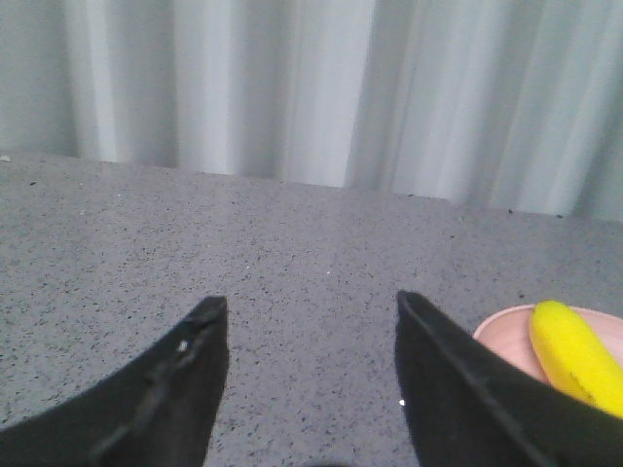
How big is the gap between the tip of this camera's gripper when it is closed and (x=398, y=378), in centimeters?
2.2

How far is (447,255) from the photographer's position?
496 mm

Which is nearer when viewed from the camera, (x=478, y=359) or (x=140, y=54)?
(x=478, y=359)

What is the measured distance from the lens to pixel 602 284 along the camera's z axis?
0.476m

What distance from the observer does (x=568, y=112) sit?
55.8cm

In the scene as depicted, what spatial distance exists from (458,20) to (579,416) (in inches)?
20.92

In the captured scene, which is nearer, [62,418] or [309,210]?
[62,418]

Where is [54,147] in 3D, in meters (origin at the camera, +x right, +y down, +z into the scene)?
(-0.320, -0.083, 0.604)

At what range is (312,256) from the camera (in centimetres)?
46.5

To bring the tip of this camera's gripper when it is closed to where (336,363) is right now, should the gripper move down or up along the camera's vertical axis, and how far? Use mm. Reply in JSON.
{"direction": "down", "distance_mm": 72}

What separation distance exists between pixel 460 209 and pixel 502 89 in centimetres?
15.0

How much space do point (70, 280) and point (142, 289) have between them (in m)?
0.058

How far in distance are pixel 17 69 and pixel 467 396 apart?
0.616 metres

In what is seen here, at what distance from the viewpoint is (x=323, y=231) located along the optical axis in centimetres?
51.4

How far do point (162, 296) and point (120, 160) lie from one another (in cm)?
28.3

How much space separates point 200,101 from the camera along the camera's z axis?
0.571 meters

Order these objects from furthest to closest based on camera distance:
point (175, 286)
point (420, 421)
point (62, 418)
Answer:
point (175, 286)
point (420, 421)
point (62, 418)

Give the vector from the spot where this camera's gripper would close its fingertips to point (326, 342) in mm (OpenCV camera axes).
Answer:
(11, 63, 239)

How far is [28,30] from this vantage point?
52.4cm

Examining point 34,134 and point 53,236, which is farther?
point 34,134

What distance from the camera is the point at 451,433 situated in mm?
88

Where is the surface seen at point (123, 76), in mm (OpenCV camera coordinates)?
(-216, -157, 552)

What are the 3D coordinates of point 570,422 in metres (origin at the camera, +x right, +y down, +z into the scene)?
(0.033, 0.026, 0.061)

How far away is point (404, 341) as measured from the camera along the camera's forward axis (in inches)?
4.28

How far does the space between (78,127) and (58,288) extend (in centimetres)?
28.4

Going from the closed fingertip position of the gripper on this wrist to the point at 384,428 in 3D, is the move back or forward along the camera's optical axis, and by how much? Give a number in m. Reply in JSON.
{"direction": "forward", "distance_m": 0.176}

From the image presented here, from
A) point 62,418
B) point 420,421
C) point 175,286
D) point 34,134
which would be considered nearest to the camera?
point 62,418
